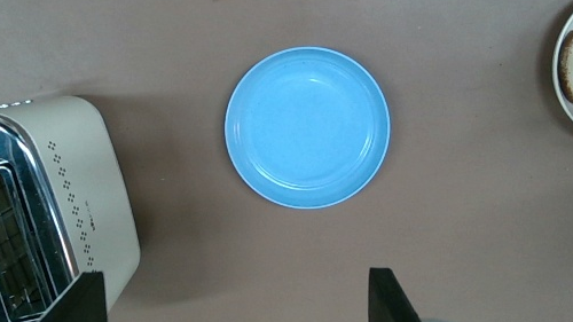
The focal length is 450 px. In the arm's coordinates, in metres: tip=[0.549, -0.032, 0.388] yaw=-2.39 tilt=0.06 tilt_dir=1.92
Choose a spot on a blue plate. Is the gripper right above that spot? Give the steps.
Blue plate: at (306, 124)
Going straight down, the gripper lands at: (267, 117)
Gap right in the image ≈ 0.048 m
Gap up in the image ≈ -0.010 m
Image right, in the arm's axes = (cos(yaw), sin(yaw)) = (cos(-2.39), sin(-2.39)) = (-0.731, -0.683)
Image up, in the arm's axes = (-sin(yaw), cos(yaw)) = (0.683, -0.731)
Move = gap right · image right + gap up · image up = 0.048 · (-0.731, -0.683) + (-0.010) · (0.683, -0.731) = (-0.042, -0.025) m
Target = tip + move = (0.549, -0.032) + (-0.042, -0.025) = (0.507, -0.057) m
Length of the move = √((-0.042)² + (-0.025)²) = 0.049 m
Lined up (within 0.02 m)? 0.049 ≥ 0.02, so no
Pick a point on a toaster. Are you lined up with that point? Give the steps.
Toaster: at (29, 172)
Going straight down, the gripper lands at: (267, 117)
Gap right in the image ≈ -0.202 m
Gap up in the image ≈ -0.018 m
Image right, in the arm's axes = (cos(yaw), sin(yaw)) = (cos(-2.39), sin(-2.39)) = (-0.731, -0.683)
Image up, in the arm's axes = (-sin(yaw), cos(yaw)) = (0.683, -0.731)
Move = gap right · image right + gap up · image up = -0.202 · (-0.731, -0.683) + (-0.018) · (0.683, -0.731) = (0.135, 0.151) m
Target = tip + move = (0.549, -0.032) + (0.135, 0.151) = (0.684, 0.119) m
Length of the move = √(0.135² + 0.151²) = 0.203 m
Lined up (within 0.02 m)? 0.203 ≥ 0.02, so no
